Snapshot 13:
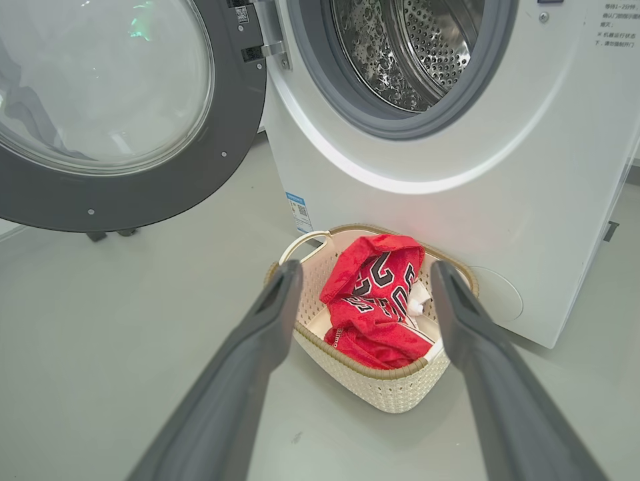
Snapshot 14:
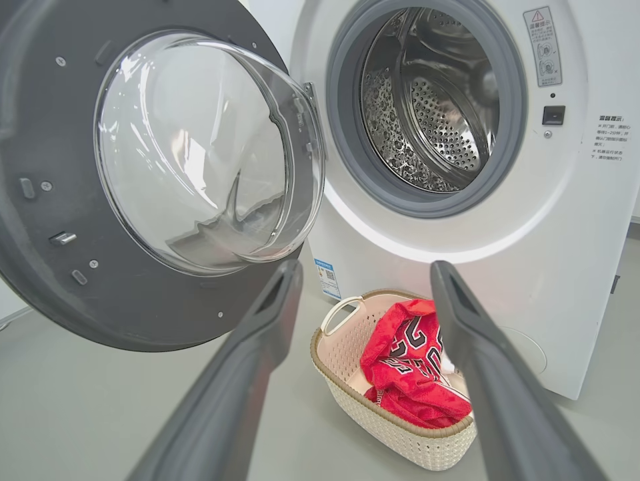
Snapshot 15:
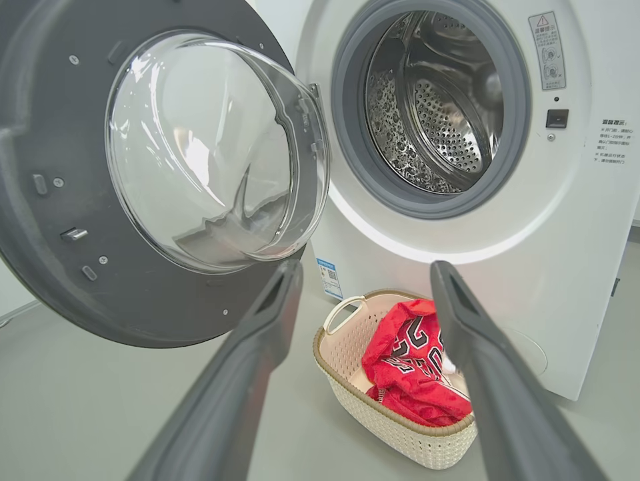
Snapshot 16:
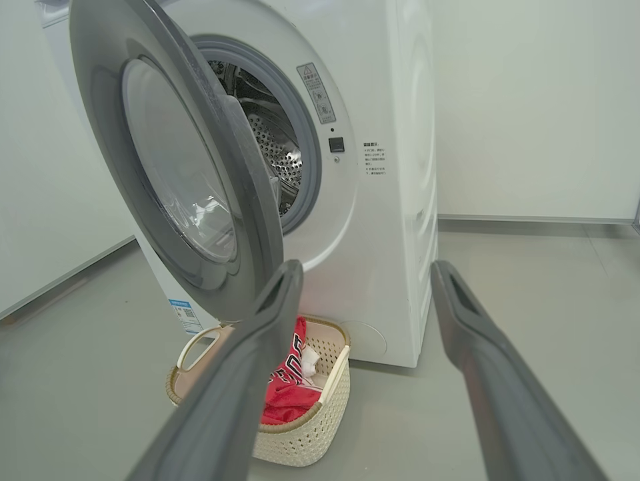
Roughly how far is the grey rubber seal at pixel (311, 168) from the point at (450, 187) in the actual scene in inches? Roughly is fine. I'd say 26 in.
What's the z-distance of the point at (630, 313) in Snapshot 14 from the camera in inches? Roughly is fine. 24 in.
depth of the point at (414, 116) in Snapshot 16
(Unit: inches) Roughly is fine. It's about 21 in away.
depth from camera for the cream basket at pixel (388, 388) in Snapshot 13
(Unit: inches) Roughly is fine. I'd estimate 15 in.
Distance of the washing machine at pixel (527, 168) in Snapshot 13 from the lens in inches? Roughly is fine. It's roughly 14 in from the lens.
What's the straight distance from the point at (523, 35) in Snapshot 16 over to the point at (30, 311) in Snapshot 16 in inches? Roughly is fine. Around 67 in.
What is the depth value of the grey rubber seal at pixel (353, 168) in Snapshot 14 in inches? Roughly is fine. Estimated at 23 in.
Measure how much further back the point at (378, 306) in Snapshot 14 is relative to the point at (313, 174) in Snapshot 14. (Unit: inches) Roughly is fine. Roughly 6 in.
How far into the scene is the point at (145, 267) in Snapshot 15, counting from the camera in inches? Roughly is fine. 14 in.
